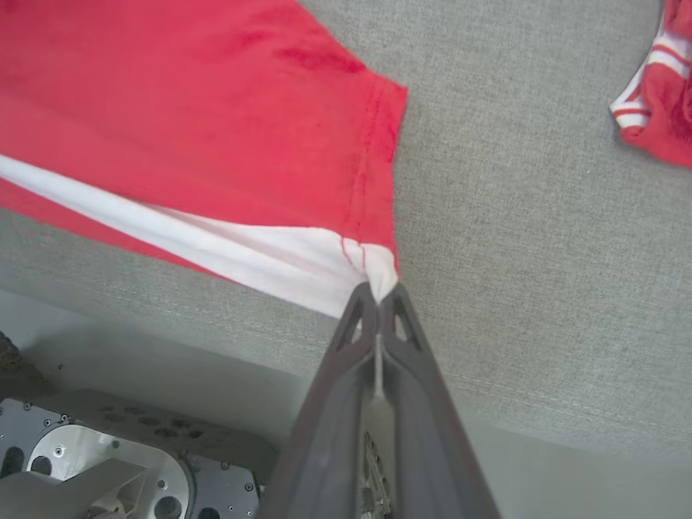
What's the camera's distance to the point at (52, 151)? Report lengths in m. 0.209
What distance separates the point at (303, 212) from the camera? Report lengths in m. 0.192
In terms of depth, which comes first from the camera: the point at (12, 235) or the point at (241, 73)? point at (241, 73)
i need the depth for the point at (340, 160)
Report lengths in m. 0.201
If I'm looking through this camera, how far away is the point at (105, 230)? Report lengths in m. 0.209
